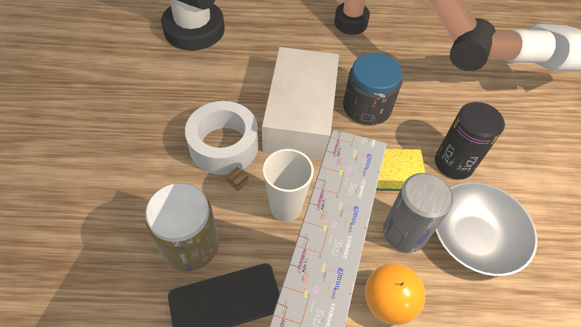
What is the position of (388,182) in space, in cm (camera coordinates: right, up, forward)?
(15.1, -3.0, 68.5)

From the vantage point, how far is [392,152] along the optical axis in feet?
2.319

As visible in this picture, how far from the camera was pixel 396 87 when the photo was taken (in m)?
0.722

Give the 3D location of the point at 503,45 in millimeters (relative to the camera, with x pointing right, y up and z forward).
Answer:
(313, 174, 650)

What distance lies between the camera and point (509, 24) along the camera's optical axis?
94.5 cm

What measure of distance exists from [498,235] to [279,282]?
0.338 meters

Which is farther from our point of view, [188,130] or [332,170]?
[188,130]

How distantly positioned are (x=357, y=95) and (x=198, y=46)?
1.099ft

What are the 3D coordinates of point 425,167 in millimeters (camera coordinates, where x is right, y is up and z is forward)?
(224, -7, 734)

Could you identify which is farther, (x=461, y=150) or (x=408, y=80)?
(x=408, y=80)

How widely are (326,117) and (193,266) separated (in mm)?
299

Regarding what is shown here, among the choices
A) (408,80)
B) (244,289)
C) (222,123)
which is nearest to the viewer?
(244,289)

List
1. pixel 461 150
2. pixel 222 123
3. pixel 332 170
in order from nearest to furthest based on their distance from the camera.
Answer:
1. pixel 332 170
2. pixel 461 150
3. pixel 222 123

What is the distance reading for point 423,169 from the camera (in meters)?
0.691

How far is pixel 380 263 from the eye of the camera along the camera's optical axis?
640mm

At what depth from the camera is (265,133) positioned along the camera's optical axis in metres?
0.696

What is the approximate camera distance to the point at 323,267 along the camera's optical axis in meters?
0.342

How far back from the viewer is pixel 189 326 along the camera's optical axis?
575mm

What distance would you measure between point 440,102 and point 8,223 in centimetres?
73.9

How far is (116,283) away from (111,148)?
233 mm

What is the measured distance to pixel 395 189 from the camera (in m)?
0.703

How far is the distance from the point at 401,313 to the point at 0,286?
1.755ft
